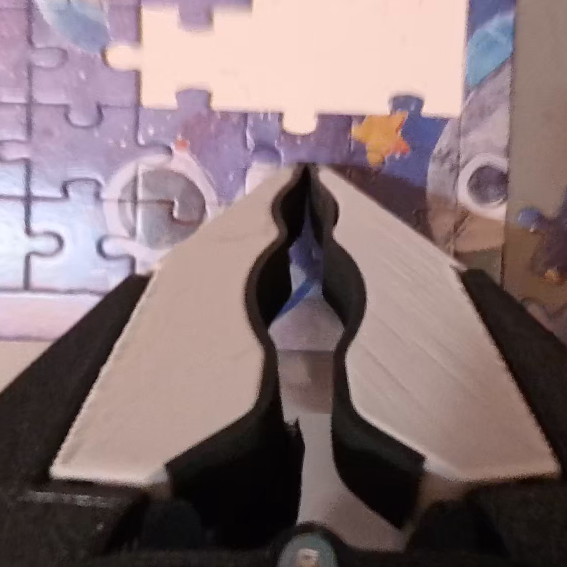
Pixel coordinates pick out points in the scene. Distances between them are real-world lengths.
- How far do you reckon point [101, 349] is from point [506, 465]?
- 5.7 centimetres
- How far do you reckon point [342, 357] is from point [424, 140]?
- 9.3 centimetres
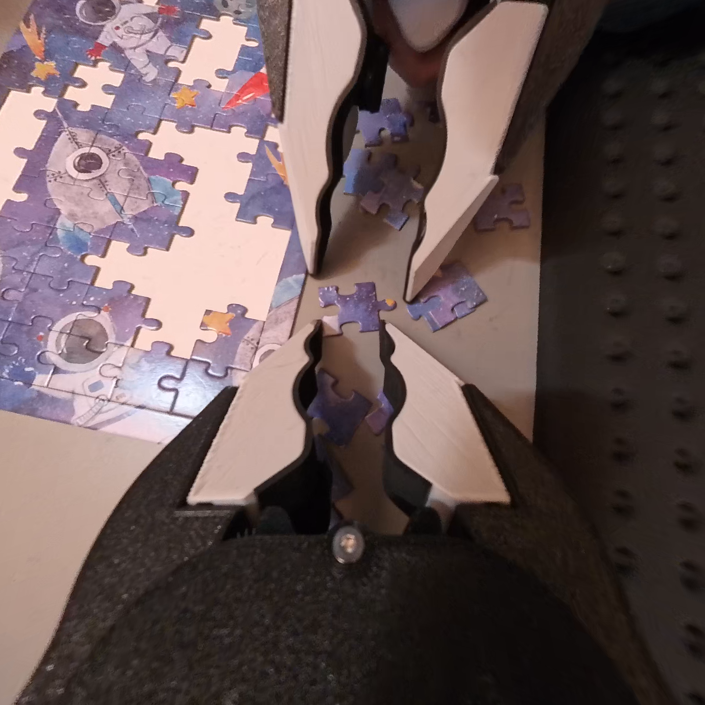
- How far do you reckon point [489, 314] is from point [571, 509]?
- 11.5 centimetres
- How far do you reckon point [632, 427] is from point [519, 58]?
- 14.5 centimetres
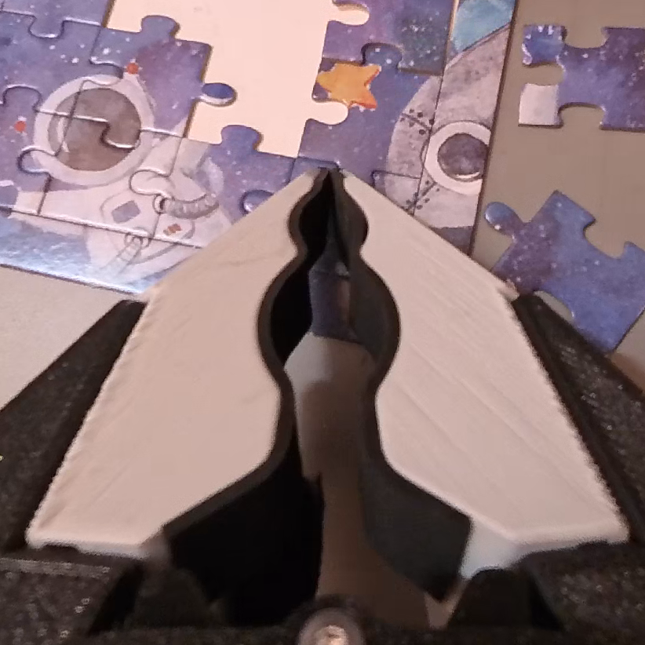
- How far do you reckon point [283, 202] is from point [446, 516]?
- 6.8 centimetres
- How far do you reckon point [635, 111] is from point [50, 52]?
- 15.4 centimetres
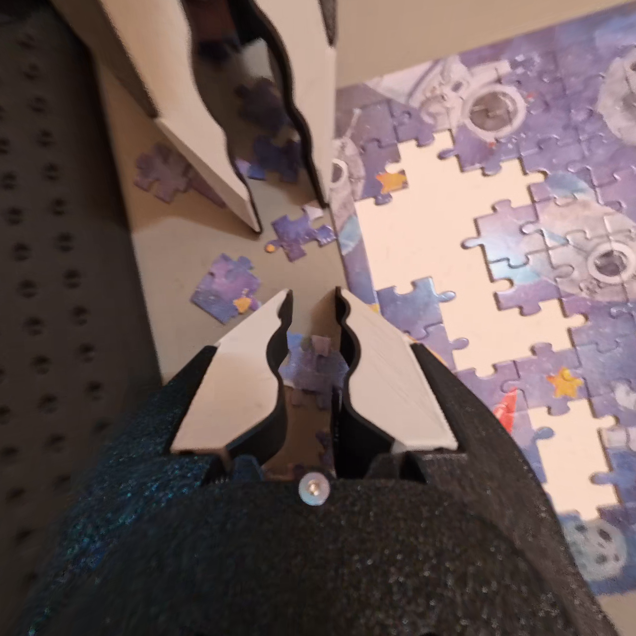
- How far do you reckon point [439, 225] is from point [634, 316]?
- 11.0 centimetres
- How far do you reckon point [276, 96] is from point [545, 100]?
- 15.5 centimetres
